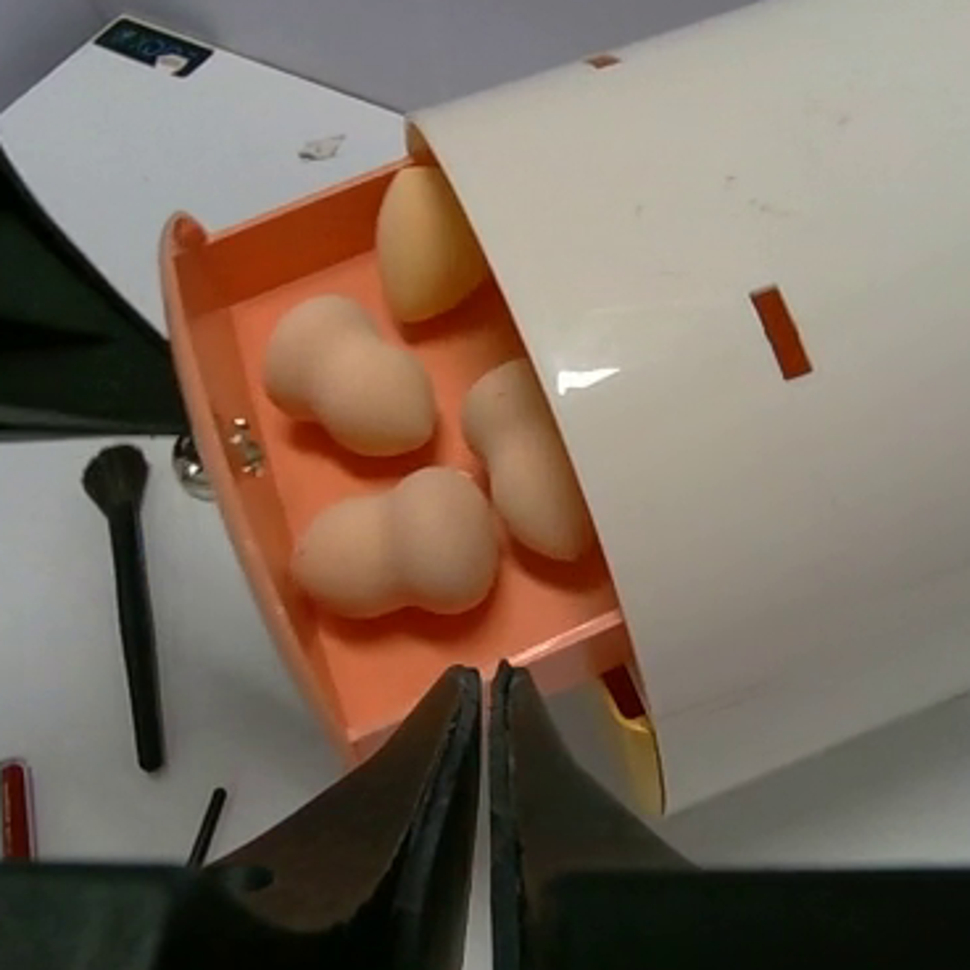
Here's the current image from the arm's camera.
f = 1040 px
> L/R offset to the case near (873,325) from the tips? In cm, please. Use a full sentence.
Measured sideways from the fingers, the position of the case near (873,325) is 8.7 cm to the right.
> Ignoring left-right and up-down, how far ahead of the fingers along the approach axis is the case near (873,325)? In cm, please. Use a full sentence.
In the pointing direction, the distance still to close between the jaws and the case near (873,325) is 11.9 cm.
